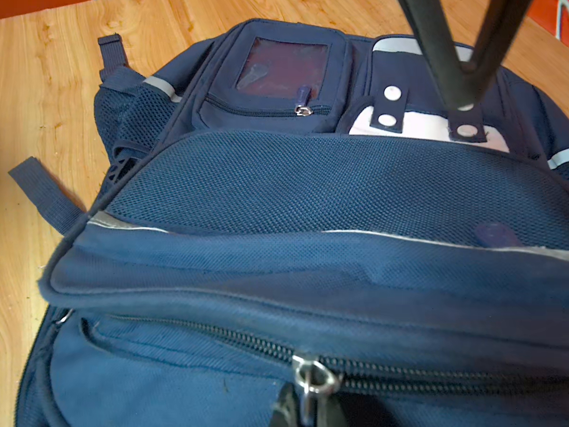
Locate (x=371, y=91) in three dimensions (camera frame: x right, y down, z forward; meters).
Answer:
(0.084, -0.109, 0.299)

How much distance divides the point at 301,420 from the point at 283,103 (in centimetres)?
26.2

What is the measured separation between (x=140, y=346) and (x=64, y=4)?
58.6cm

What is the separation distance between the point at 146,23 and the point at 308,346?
485mm

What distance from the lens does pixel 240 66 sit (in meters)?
0.328

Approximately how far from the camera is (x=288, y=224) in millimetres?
145

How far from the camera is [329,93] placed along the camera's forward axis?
0.977 feet

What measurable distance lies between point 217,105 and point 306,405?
266 millimetres

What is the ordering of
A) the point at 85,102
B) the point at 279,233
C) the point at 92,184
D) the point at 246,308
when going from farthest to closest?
the point at 85,102 → the point at 92,184 → the point at 279,233 → the point at 246,308

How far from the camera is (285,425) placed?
0.074 meters

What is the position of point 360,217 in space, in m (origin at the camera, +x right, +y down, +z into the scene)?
(0.036, 0.002, 0.147)

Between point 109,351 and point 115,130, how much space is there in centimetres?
21.2

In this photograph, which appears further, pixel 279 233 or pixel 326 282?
pixel 279 233

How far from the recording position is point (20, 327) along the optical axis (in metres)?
0.259

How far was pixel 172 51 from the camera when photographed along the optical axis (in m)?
0.418

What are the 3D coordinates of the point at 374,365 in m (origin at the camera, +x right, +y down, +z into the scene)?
(0.029, 0.046, 0.101)

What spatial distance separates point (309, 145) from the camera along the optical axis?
6.89 inches

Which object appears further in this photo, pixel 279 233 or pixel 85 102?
pixel 85 102

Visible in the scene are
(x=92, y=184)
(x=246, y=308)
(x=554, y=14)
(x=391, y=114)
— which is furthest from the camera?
(x=554, y=14)

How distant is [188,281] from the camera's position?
0.126 m

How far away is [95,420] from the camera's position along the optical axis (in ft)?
0.413

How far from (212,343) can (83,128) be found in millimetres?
334

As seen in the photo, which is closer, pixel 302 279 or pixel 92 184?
pixel 302 279
